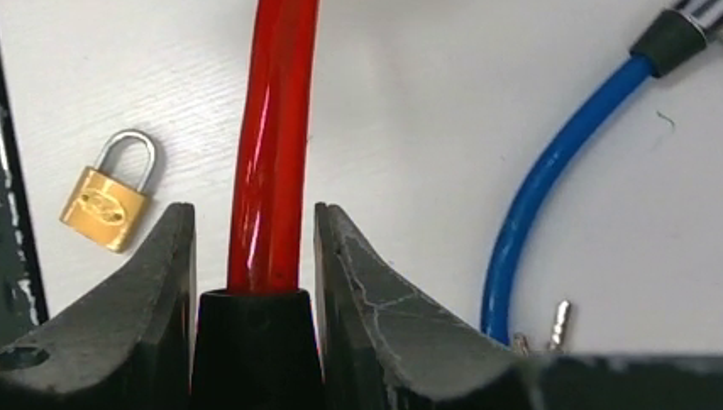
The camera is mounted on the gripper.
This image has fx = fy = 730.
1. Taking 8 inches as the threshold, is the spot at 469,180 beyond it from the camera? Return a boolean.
true
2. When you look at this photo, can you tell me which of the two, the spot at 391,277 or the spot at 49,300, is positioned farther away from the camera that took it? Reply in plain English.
Out of the spot at 391,277 and the spot at 49,300, the one further from the camera is the spot at 49,300.
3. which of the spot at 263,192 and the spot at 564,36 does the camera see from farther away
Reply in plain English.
For the spot at 263,192 versus the spot at 564,36, the deeper object is the spot at 564,36.
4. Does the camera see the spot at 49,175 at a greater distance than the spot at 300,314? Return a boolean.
true
